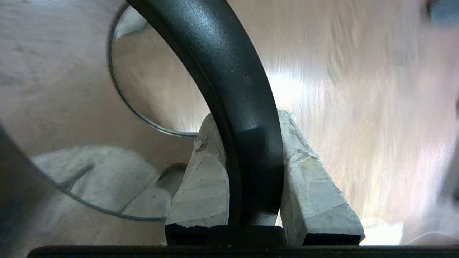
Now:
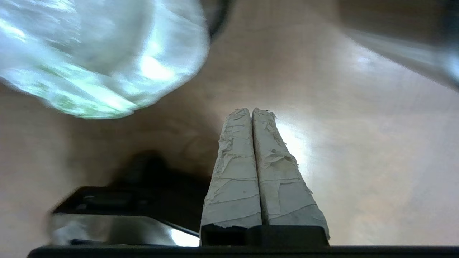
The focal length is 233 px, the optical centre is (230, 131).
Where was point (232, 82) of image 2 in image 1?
[161, 63]
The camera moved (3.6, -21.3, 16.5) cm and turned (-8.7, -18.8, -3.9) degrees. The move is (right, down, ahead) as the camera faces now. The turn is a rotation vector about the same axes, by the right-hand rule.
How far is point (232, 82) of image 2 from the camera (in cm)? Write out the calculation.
In image 1: (161, 63)
Lens distortion: small
Without the rotation = (161, 63) rotated by (8.7, 18.8, 3.9) degrees = (244, 24)
Shift in y = 24 - 82 = -58 px
Pixels from centre = 24 - 131 = -107 px
Depth = (focal length * move down - pixels from centre * move ahead) / shift = (233 * (-21.3) - (-107) * 16.5) / (-58) = (-4962.9 - (-1765.5)) / (-58) = -3197.4 / (-58) = 55.1 cm
